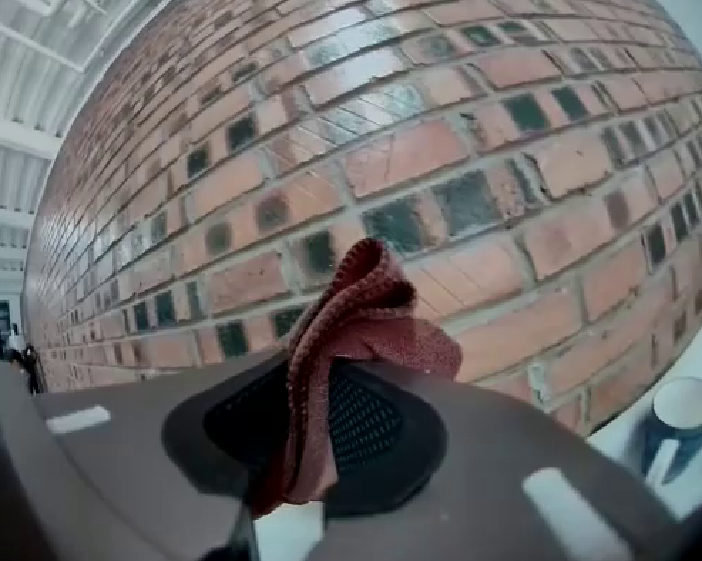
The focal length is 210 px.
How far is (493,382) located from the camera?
179 mm

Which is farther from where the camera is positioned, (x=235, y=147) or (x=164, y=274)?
(x=164, y=274)

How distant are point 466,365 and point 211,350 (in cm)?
27.2

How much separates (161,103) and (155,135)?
0.288 feet

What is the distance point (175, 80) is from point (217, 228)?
1.214 feet

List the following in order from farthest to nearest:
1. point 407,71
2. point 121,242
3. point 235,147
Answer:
point 121,242
point 235,147
point 407,71

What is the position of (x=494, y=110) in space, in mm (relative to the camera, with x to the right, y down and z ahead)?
(150, -158, 156)

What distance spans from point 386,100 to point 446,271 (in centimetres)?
17.6

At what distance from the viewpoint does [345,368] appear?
0.093 meters

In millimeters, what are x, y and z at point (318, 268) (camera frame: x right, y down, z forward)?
(-30, -11, 198)

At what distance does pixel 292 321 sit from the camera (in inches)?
8.08

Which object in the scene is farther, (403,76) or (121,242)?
(121,242)

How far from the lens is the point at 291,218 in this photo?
0.199m

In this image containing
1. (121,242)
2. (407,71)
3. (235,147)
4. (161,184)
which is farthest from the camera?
(121,242)

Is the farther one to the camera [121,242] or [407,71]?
[121,242]

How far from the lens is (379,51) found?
16.7 centimetres

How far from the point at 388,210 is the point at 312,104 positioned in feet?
0.485

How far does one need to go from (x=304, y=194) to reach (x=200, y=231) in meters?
0.145

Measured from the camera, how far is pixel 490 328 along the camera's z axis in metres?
0.177

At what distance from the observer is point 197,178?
0.217 m

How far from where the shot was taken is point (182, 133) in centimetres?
22.0

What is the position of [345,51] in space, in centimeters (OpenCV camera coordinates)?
(0.5, -26.9, 17.3)

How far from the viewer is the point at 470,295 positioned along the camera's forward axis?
17.8 cm
